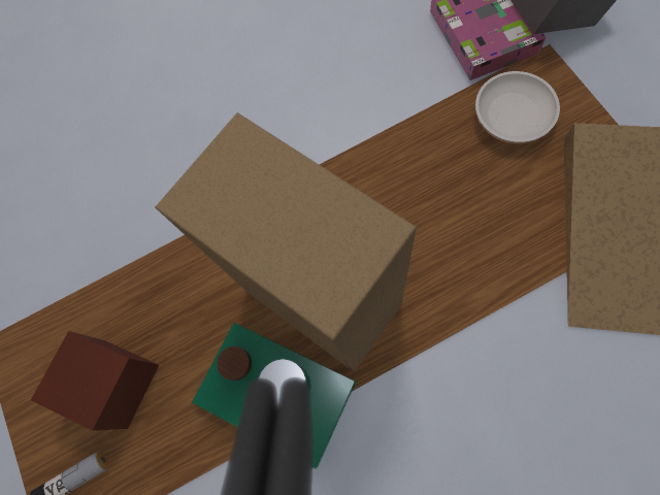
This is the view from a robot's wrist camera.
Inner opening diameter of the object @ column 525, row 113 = 76 mm
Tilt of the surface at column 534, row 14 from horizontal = 70°
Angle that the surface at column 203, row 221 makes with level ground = 0°
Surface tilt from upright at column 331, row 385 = 90°
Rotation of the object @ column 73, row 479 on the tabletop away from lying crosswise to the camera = 31°
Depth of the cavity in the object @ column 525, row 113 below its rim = 16 mm
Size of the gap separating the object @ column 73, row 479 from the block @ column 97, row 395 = 26 mm
